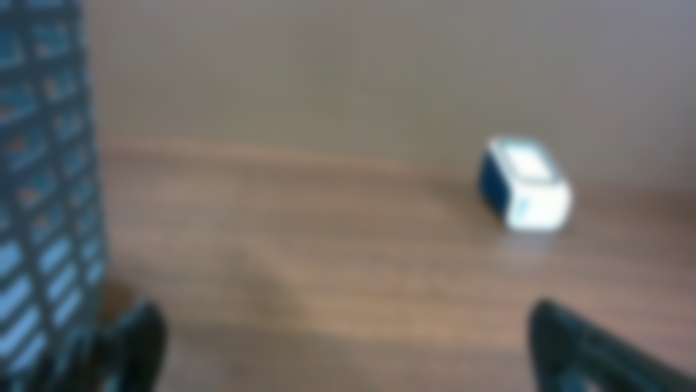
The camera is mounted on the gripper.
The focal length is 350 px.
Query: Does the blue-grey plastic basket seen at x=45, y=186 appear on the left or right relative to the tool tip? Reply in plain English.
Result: Left for the blue-grey plastic basket seen at x=45, y=186.
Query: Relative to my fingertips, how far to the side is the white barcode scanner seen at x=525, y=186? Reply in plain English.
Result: About 23.0 cm to the right, I think.
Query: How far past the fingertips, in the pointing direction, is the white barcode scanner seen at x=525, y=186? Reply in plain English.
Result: 34.6 cm forward.
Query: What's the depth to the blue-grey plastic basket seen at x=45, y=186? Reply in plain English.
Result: About 19.1 cm.
